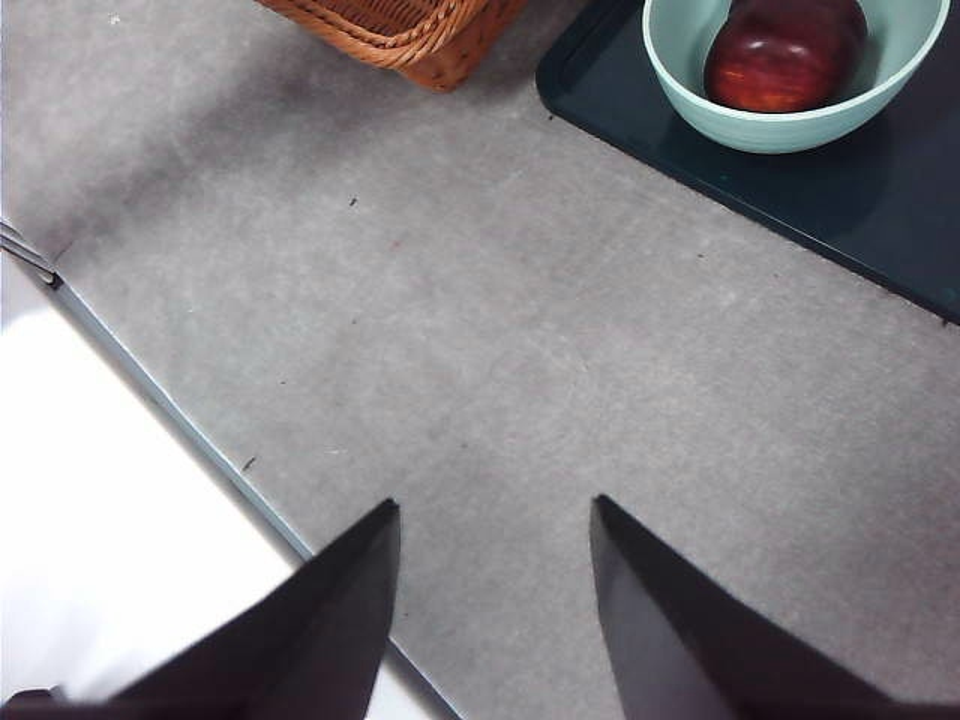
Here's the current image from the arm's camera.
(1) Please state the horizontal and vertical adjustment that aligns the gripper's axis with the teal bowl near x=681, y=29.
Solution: right: 0.090 m, then up: 0.101 m
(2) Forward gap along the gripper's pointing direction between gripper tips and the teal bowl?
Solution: 0.253 m
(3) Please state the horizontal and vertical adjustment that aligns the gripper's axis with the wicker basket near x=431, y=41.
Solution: left: 0.030 m, then up: 0.097 m
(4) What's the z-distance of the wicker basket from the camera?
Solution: 0.334 m
